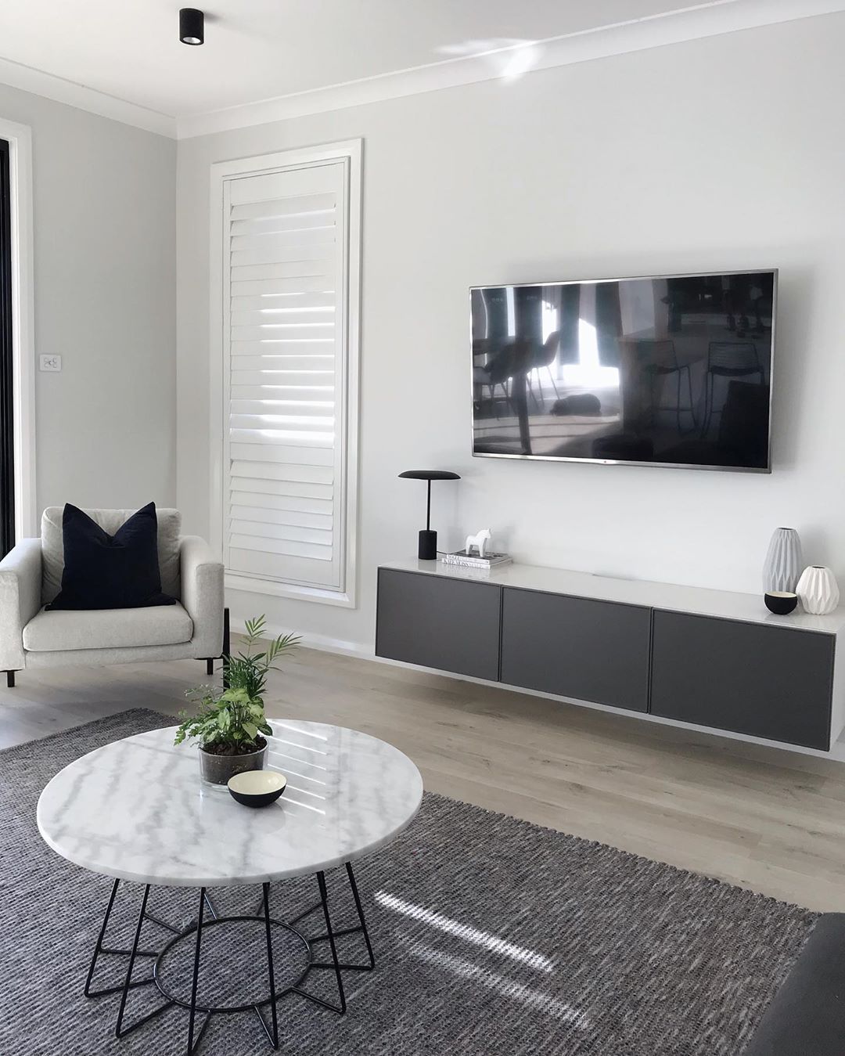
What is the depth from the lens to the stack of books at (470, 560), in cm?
404.3
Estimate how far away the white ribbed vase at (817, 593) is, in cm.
325.8
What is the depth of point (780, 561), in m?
3.355
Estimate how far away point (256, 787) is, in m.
1.991
